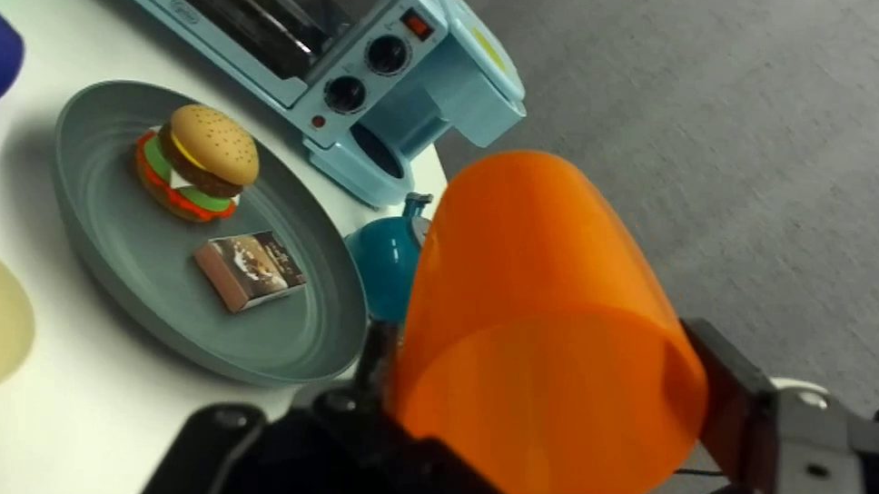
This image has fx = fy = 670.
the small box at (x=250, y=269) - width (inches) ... 2
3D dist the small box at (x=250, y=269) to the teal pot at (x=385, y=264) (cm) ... 17
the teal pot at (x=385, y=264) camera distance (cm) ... 60
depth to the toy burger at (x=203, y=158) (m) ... 0.43
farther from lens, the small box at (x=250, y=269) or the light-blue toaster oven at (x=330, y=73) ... light-blue toaster oven
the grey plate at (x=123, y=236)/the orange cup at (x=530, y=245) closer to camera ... orange cup
